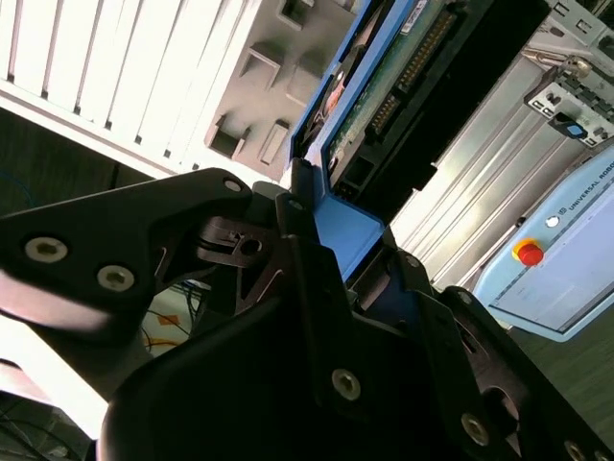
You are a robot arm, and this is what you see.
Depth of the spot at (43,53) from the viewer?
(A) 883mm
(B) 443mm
(B) 443mm
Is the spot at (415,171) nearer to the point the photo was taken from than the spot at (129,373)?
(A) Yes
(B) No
(B) No
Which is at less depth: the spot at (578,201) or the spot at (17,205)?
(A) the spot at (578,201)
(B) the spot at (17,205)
(A) the spot at (578,201)
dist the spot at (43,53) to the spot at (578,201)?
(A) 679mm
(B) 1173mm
(A) 679mm
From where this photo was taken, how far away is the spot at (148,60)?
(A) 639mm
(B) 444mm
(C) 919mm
(B) 444mm
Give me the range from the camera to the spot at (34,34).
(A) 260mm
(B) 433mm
(B) 433mm
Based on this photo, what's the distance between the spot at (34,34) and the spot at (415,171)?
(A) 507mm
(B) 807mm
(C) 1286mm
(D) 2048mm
(A) 507mm
